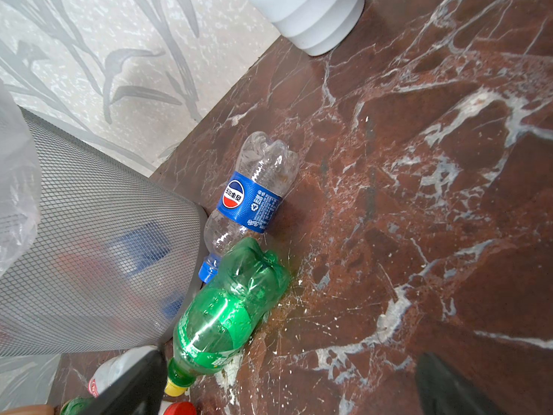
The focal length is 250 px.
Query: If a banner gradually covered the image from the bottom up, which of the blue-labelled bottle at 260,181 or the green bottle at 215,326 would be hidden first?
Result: The green bottle.
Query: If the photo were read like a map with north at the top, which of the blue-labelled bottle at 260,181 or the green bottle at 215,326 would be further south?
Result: The green bottle.
